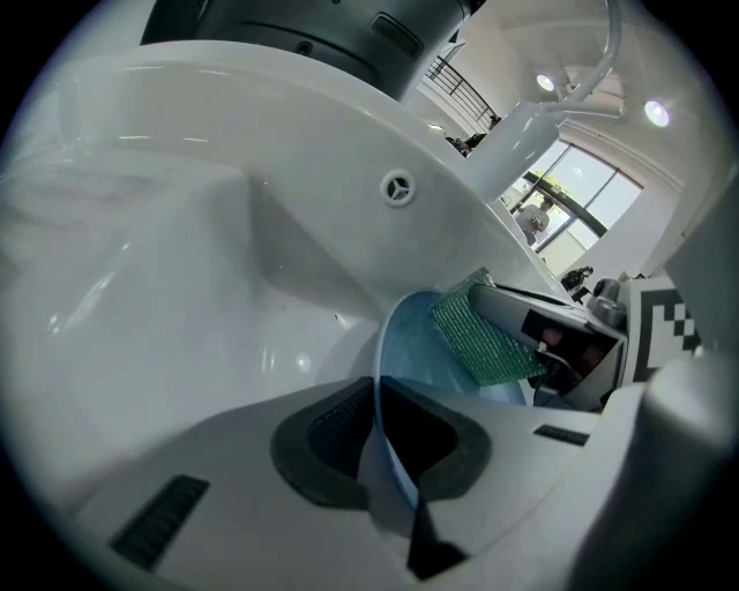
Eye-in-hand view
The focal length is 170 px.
the depth at the scrubber @ (485,339) in inches? Roughly is fine.
Answer: It's about 6 inches away.
Given the spot at pixel (472,270) and the spot at pixel (281,274), return the one closer to the camera.
Answer: The spot at pixel (281,274) is closer.
I'm trying to figure out if the spot at pixel (482,246) or the spot at pixel (316,341) is closer to the camera. Which?
Answer: The spot at pixel (316,341), it seems.
which is nearer, the spot at pixel (267,396) or the spot at pixel (435,264)
Answer: Pretty sure it's the spot at pixel (267,396).
What is the distance between the camera and the spot at pixel (467,316) in inches? Roughly is fine.
Answer: It's about 6 inches away.
